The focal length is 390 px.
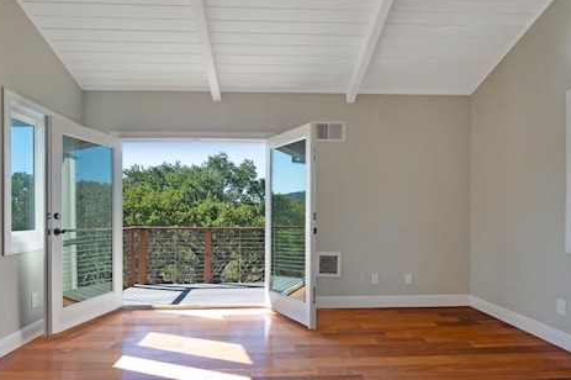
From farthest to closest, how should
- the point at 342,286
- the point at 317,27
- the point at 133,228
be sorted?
the point at 133,228 > the point at 342,286 > the point at 317,27

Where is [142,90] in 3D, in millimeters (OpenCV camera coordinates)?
(-1518, -1039, 4247)

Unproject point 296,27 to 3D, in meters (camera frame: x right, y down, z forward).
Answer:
(0.09, -1.36, 3.45)

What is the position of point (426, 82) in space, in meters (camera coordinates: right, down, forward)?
(1.46, -1.11, 4.23)

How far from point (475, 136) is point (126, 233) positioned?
4553mm

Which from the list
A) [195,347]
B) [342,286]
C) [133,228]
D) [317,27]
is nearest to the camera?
[195,347]

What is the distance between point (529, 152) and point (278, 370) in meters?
2.81

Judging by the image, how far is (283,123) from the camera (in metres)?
4.33

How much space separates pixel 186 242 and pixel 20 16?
135 inches

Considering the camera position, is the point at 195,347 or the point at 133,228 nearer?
the point at 195,347

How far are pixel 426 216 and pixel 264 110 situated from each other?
82.7 inches

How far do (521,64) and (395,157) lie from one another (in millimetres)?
1375

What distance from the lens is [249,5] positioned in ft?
10.5

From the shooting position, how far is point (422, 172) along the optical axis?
14.3ft

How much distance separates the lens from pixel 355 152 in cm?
431

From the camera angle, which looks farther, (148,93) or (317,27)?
(148,93)

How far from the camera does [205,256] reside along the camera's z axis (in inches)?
226

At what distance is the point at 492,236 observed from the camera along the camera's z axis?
397 cm

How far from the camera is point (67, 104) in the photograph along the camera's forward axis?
3.88 meters

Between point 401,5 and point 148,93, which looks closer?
point 401,5

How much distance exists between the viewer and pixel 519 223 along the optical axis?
141 inches

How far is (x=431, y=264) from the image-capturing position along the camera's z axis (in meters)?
4.29

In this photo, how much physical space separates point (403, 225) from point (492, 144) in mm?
1176
